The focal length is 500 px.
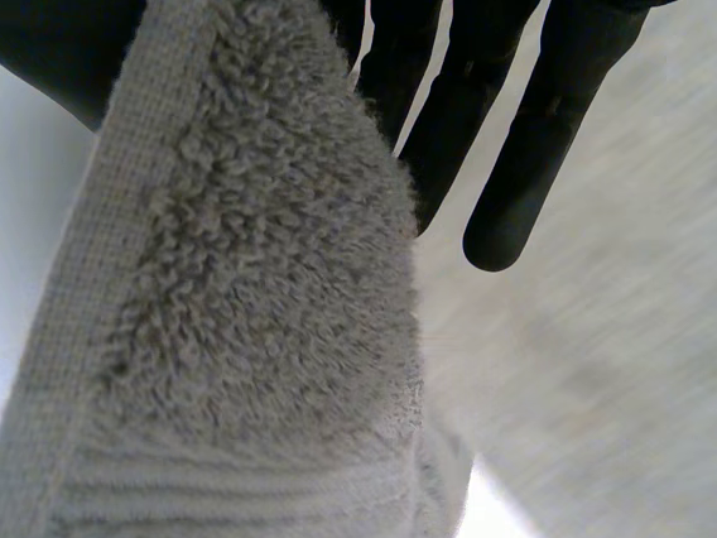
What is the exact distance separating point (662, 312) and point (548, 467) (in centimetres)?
19.3

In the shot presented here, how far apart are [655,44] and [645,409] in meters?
0.338

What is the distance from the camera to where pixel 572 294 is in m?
0.504

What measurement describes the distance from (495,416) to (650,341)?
171 mm

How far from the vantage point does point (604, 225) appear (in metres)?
0.485

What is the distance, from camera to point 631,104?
1.542ft

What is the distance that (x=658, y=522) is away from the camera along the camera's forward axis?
1.585 ft

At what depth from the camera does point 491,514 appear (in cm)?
54.6

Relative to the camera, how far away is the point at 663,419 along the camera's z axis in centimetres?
47.4

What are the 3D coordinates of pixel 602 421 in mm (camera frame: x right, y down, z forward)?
(238, 149, 497)

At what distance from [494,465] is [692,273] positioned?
0.902 ft

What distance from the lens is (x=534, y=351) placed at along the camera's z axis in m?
0.525

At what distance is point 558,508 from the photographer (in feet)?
1.709

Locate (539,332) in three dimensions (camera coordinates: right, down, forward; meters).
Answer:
(0.186, 0.065, 0.522)

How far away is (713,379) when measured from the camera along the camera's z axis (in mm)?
453

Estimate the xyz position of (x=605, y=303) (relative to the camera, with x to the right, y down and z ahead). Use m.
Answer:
(0.238, 0.033, 0.489)

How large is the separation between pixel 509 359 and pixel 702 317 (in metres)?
0.177

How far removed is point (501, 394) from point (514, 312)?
0.090 meters
